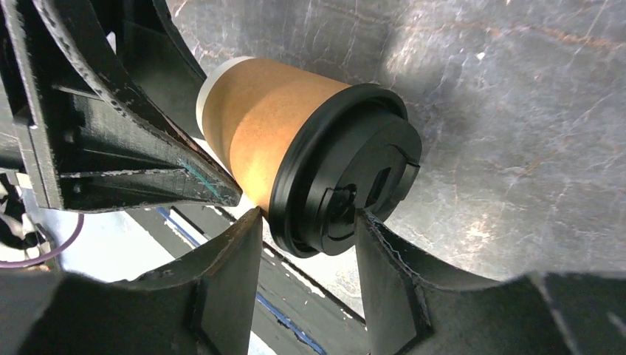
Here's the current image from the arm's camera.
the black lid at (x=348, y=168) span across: 8.2 centimetres.
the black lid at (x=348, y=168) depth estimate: 11.8 centimetres.
